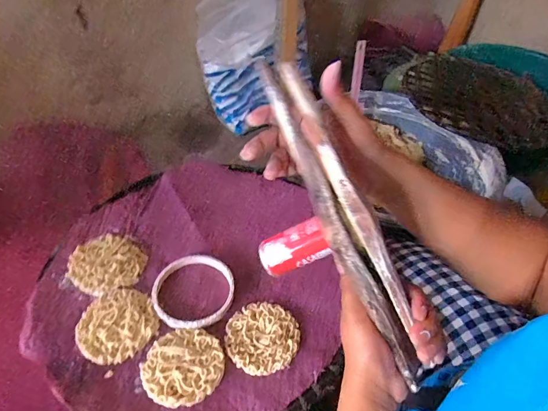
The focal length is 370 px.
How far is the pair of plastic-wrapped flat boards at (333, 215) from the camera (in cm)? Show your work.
Endpoints: (258, 68), (415, 386)
Real span ≈ 27.5 cm
Span in the image = sqrt((415 - 258)^2 + (386 - 68)^2) = 355 px
Depth = focal length * real span / span in the image = 370 * 27.5 / 355 = 28.7 cm
